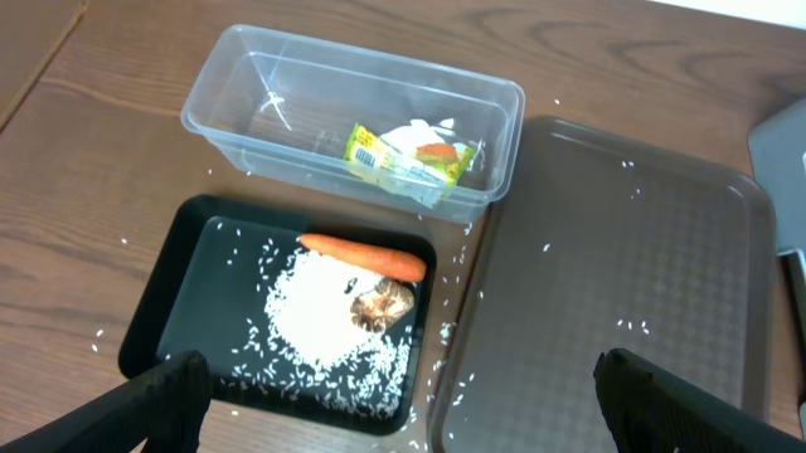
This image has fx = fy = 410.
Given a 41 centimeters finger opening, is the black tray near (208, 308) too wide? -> nope
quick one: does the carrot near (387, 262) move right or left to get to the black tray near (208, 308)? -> left
